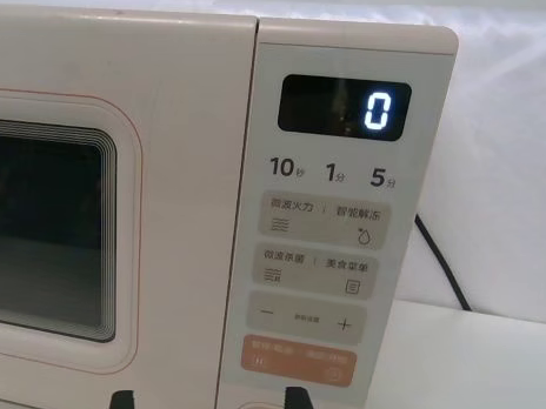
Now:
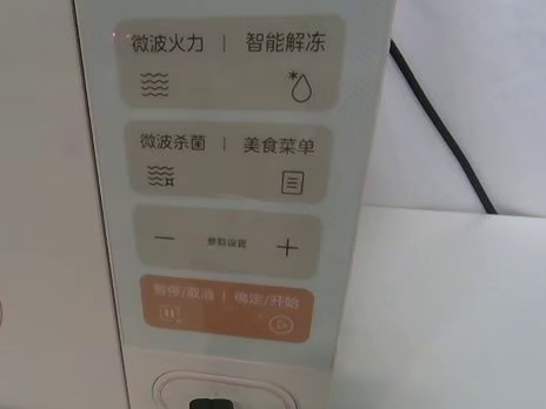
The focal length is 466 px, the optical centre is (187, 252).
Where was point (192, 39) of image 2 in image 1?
[306, 204]
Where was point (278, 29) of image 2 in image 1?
[355, 206]
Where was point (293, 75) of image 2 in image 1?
[360, 230]
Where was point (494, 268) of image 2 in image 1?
[469, 354]
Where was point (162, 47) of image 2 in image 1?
[289, 206]
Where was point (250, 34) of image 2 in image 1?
[339, 207]
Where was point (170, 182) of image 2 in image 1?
[277, 279]
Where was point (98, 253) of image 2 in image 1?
[219, 317]
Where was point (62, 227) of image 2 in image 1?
[198, 298]
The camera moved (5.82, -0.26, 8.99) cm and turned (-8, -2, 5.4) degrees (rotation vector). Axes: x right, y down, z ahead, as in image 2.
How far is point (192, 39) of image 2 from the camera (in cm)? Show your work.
Match in image 1: (306, 204)
Lens distortion: small
Without the rotation = (306, 204) rotated by (8, 2, -5.4) degrees = (319, 124)
Parallax in x = 319 - 192 = 127 px
Pixels from centre = 319 - 187 = 132 px
Depth = (focal length · move right - pixels from centre · move ahead) / parallax = (466 · 5.82 - 132 · 8.99) / 127 = (2712.12 - 1186.68) / 127 = 1525.44 / 127 = 12.0 cm
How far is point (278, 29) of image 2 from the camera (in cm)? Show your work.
Match in image 1: (355, 206)
Lens distortion: small
Without the rotation = (355, 206) rotated by (8, 2, -5.4) degrees = (370, 121)
Parallax in x = 370 - 278 = 92 px
Pixels from centre = 370 - 187 = 183 px
Depth = (focal length · move right - pixels from centre · move ahead) / parallax = (466 · 5.82 - 183 · 8.99) / 92 = (2712.12 - 1645.17) / 92 = 1066.95 / 92 = 11.6 cm
